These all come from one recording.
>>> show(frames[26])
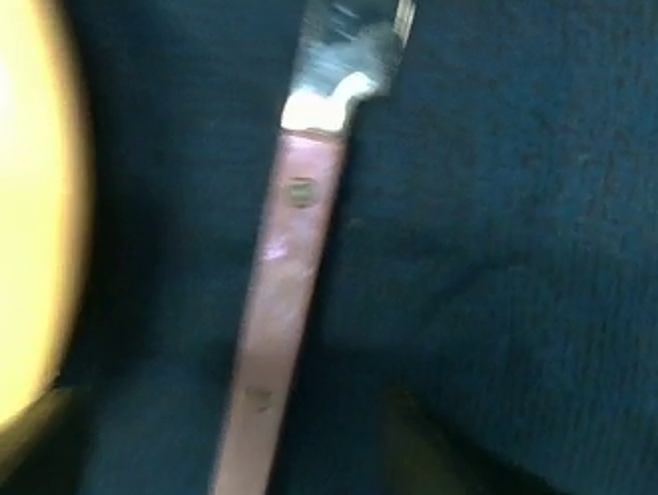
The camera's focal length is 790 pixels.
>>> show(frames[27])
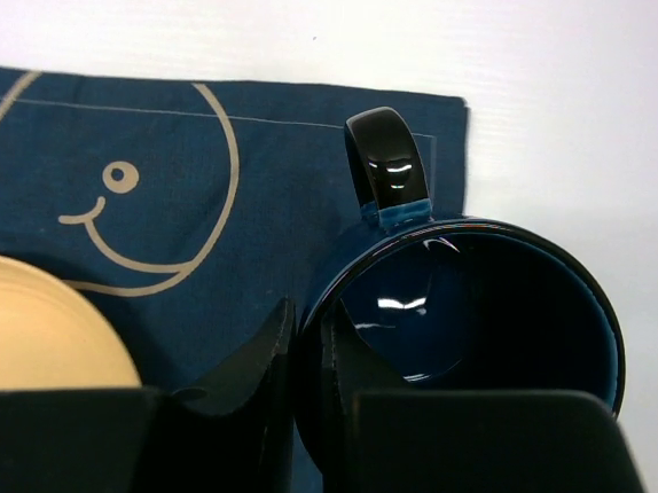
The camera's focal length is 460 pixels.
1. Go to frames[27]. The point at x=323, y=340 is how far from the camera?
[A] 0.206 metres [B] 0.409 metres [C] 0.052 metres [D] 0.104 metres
[D] 0.104 metres
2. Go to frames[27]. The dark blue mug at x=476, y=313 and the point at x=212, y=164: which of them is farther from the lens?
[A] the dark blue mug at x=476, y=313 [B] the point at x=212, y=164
[B] the point at x=212, y=164
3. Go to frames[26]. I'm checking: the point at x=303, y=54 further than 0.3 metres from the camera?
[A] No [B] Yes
[A] No
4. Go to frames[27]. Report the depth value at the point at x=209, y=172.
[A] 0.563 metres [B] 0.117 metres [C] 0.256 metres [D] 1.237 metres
[C] 0.256 metres
